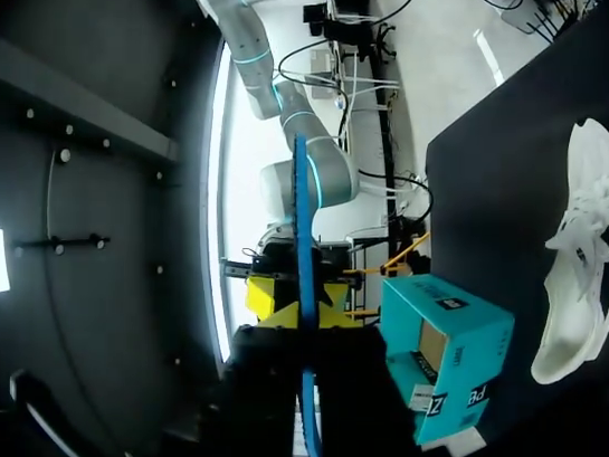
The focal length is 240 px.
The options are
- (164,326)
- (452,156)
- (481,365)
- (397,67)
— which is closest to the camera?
(481,365)

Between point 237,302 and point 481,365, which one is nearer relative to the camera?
point 481,365

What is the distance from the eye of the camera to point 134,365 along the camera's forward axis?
207.9 cm

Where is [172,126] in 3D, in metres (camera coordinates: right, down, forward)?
(-2.047, -1.545, 2.975)

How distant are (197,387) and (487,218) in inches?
173.41

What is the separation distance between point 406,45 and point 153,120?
3.46m

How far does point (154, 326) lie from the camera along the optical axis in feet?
8.76

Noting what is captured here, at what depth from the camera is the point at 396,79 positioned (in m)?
2.44

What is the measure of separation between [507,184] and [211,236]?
122.15 inches

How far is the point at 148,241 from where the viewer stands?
9.008 feet

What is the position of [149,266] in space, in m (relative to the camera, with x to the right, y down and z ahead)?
(-2.171, 0.552, 2.748)

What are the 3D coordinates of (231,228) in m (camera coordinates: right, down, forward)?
(-1.045, 0.004, 3.283)

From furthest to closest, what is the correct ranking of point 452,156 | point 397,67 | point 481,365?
point 397,67
point 452,156
point 481,365

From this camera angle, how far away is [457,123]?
1.429ft

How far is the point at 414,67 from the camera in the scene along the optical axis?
1869mm

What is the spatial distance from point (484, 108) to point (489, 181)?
150 mm

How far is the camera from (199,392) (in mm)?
2981

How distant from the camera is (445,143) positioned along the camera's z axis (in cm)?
51.5

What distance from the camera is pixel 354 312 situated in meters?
2.56

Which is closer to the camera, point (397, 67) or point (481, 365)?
point (481, 365)

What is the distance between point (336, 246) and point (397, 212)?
100.1cm

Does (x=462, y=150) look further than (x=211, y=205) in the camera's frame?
No

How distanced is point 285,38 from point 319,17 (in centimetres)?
68.0
